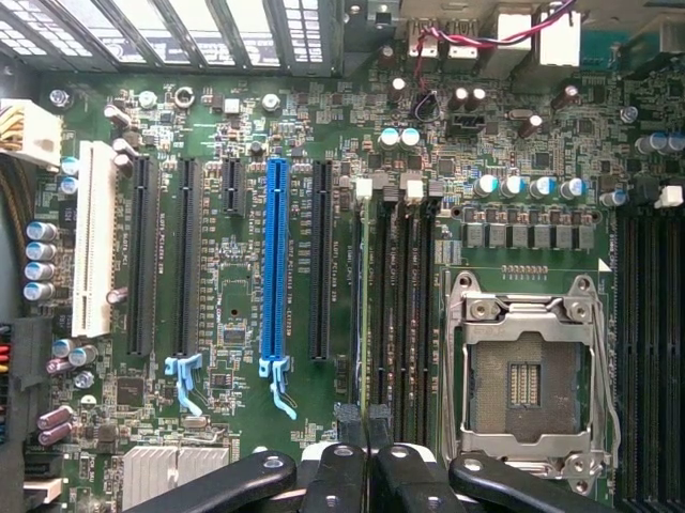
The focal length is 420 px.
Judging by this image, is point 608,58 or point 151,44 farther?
point 608,58

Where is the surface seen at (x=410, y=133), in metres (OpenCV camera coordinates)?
(0.031, -0.059, 0.192)

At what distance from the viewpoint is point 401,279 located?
0.646 feet

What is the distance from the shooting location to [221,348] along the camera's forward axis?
0.20 m

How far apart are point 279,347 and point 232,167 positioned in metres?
0.09

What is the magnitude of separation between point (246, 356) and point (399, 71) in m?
0.15

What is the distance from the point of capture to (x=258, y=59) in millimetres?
188

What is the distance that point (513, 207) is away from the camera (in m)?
0.20

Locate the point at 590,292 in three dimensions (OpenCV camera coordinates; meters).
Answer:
(0.118, 0.015, 0.199)

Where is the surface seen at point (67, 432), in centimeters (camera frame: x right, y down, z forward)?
(-12.7, 7.9, 19.3)

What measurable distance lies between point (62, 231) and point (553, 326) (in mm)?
233

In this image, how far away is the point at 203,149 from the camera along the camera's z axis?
0.657 ft

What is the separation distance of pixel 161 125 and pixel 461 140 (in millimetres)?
144

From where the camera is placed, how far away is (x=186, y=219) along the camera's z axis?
0.639 feet

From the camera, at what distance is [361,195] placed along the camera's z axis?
0.592ft

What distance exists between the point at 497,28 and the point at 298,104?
9.3 centimetres

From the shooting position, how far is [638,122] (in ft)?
0.67

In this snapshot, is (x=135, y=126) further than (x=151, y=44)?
Yes

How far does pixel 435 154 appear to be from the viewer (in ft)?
0.66

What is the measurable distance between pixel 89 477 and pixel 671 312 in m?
0.28
